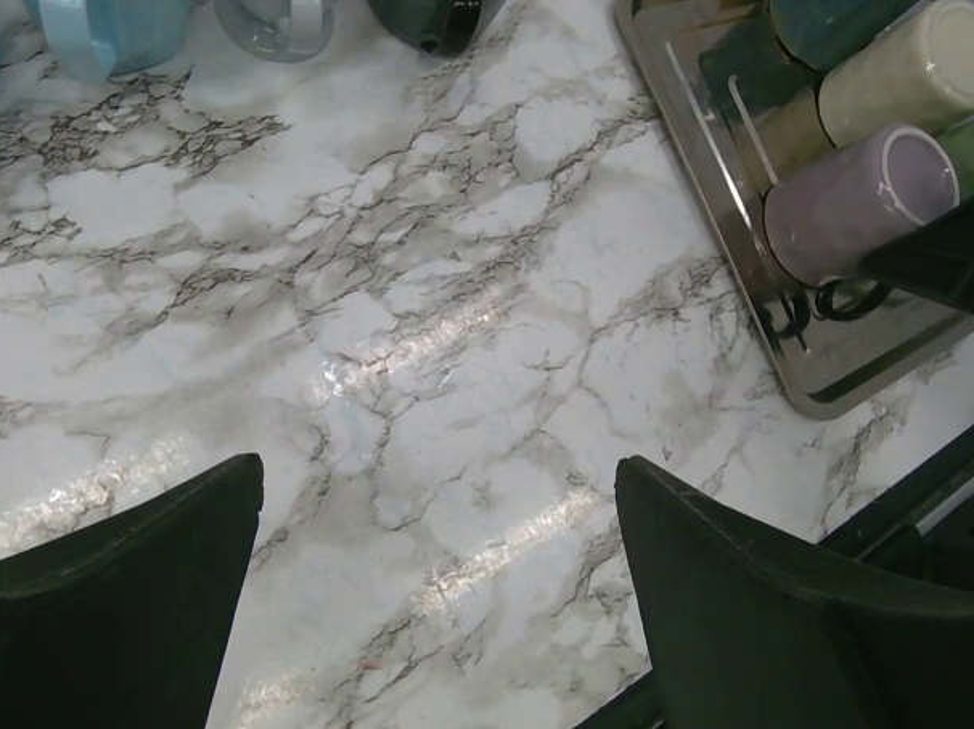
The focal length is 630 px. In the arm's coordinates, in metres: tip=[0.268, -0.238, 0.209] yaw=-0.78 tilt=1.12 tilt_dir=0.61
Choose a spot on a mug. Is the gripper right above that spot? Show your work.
Mug: pixel (852, 201)
Where the gripper would land: (323, 504)
Gap right in the image ≈ 0.320 m
Gap up in the image ≈ 0.196 m
Image right, in the arm's axes = (cos(yaw), sin(yaw)) = (cos(-0.78), sin(-0.78)) = (0.711, -0.703)
Image up, in the arm's axes = (-sin(yaw), cos(yaw)) = (0.703, 0.711)
Move = gap right · image right + gap up · image up = 0.320 · (0.711, -0.703) + 0.196 · (0.703, 0.711) = (0.365, -0.086) m
Target = tip + move = (0.268, -0.238) + (0.365, -0.086) = (0.633, -0.324) m
Length of the move = √(0.365² + (-0.086)²) = 0.375 m
Lined up (within 0.02 m)? 0.375 ≥ 0.02, so no
